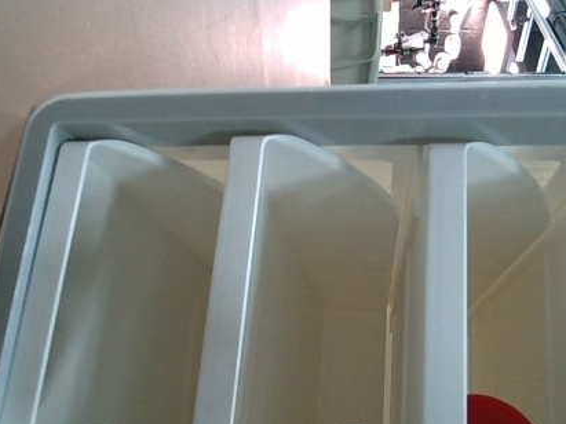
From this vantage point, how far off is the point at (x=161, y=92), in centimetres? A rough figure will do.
I'd say 19 centimetres.

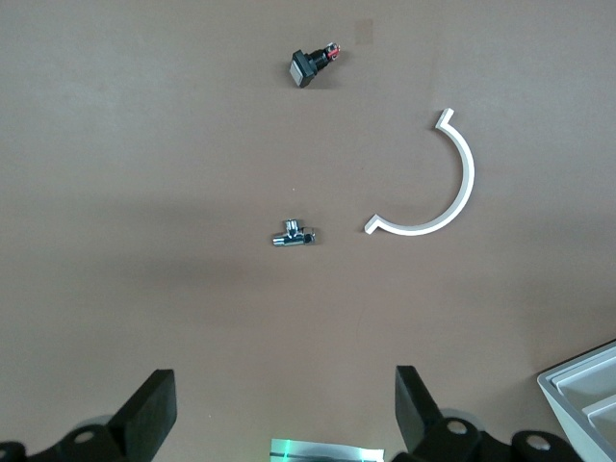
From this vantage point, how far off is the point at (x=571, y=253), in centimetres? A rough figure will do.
I'd say 53 centimetres.

